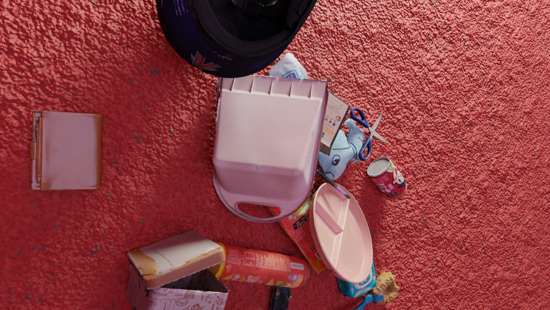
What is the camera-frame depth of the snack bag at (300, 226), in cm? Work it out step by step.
Opposite edges: (312, 190), (324, 269)
Real span parallel to the image plane: about 18.1 cm
Span in pixels = sqrt((324 - 312)^2 + (269 - 190)^2) = 80 px
Focal length: about 390 px
Distance = focal length * real span / span in pixels = 390 * 18.1 / 80 = 88.2 cm
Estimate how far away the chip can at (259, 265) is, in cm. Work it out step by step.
Opposite edges: (211, 267), (304, 284)
Real span parallel to the image plane: about 19.8 cm
Span in pixels = sqrt((304 - 211)^2 + (284 - 267)^2) = 95 px
Distance = focal length * real span / span in pixels = 390 * 19.8 / 95 = 81.3 cm
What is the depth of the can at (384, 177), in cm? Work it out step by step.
Opposite edges: (373, 160), (401, 195)
Real span parallel to the image plane: about 11.3 cm
Span in pixels = sqrt((401 - 373)^2 + (195 - 160)^2) = 45 px
Distance = focal length * real span / span in pixels = 390 * 11.3 / 45 = 97.9 cm
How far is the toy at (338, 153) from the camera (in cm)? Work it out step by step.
Opposite edges: (361, 129), (324, 173)
Real span parallel to the image plane: about 13.6 cm
Span in pixels = sqrt((361 - 324)^2 + (173 - 129)^2) = 57 px
Distance = focal length * real span / span in pixels = 390 * 13.6 / 57 = 93.1 cm
